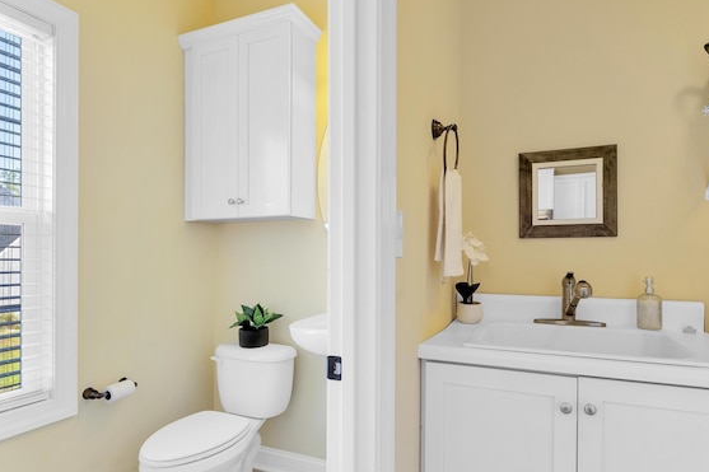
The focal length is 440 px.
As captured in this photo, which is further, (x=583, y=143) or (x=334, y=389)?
(x=583, y=143)

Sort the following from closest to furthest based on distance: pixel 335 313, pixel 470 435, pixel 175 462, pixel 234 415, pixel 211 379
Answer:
pixel 335 313 → pixel 470 435 → pixel 175 462 → pixel 234 415 → pixel 211 379

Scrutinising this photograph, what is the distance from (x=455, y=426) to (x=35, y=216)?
1.77m

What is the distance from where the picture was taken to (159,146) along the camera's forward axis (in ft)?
7.39

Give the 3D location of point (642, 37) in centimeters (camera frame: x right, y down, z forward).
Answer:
(115, -79, 174)

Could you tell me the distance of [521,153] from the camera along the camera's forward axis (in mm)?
1936

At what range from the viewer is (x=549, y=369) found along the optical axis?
123 cm

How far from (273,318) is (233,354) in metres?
0.26

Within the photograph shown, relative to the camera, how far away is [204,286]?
2489 mm

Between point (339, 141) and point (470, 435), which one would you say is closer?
point (339, 141)

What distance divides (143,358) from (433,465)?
1.49 metres

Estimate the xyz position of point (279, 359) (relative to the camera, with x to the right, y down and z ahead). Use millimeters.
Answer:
(-369, 609, 2137)

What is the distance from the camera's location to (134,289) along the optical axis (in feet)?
6.87

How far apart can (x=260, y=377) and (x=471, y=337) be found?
1124 mm

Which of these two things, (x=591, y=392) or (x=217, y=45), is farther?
(x=217, y=45)

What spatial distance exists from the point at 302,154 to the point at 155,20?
1.00 m

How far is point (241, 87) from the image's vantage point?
2.25 m

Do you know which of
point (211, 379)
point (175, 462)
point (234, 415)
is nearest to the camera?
point (175, 462)

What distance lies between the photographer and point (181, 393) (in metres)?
2.32

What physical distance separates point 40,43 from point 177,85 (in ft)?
2.15

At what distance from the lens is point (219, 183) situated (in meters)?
2.28

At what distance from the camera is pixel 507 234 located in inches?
77.1

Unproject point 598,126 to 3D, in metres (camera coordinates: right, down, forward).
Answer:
(1.02, -0.45, 1.80)
